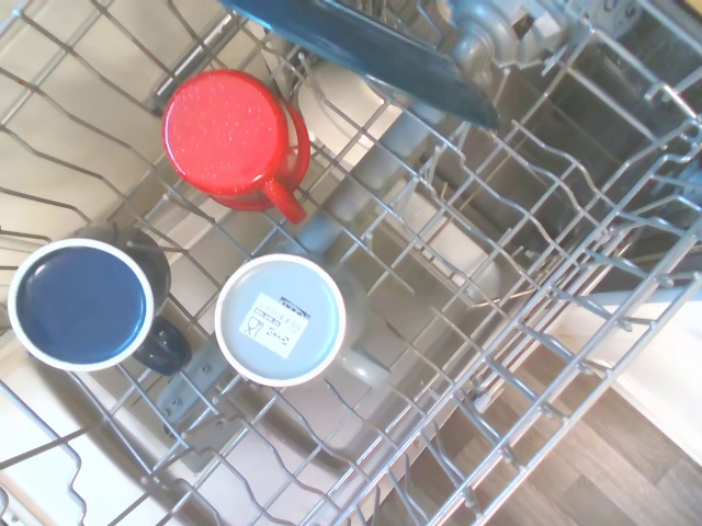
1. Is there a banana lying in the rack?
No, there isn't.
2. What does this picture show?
It looks down on a metal wire dishwasher rack holding a few upside-down mugs, including a red one and a dark blue one, with a wood-look floor at the lower right.
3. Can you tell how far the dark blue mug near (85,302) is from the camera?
16.0 inches
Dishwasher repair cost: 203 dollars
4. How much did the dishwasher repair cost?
203 dollars
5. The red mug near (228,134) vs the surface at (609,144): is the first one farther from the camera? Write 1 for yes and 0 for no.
0
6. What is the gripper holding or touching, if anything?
Nothing that can be seen.
